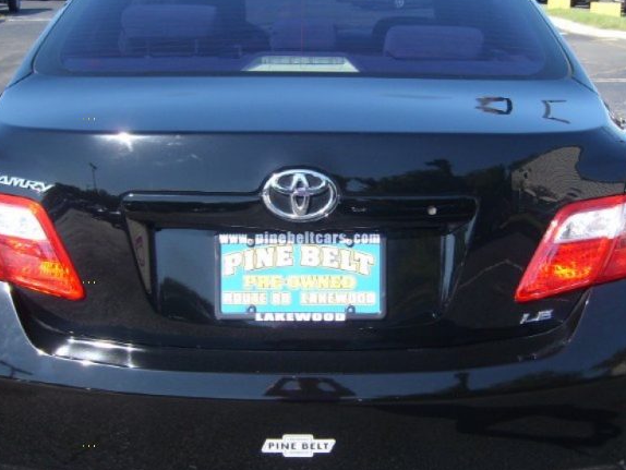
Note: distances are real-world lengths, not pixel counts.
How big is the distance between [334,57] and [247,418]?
1.18 metres

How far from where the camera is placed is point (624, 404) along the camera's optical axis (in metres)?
2.46

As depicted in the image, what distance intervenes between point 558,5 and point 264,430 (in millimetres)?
32692

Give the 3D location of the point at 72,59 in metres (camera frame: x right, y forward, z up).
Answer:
(-0.69, 2.99, 0.51)

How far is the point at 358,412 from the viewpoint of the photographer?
91.5 inches

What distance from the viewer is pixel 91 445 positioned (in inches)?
93.5

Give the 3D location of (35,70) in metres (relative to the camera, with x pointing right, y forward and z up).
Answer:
(-0.79, 2.94, 0.47)

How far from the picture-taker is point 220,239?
234 cm

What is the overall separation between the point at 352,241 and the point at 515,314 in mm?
423

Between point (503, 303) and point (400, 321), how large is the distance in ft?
0.80

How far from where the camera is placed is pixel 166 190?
232cm

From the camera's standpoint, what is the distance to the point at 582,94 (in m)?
2.81

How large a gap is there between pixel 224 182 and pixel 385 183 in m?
0.36

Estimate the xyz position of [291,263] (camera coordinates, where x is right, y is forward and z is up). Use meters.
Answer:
(-0.05, 2.34, -0.06)

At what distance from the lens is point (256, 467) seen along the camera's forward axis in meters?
2.37

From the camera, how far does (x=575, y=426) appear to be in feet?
7.96

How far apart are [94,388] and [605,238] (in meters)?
1.23

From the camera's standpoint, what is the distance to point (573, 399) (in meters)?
2.40
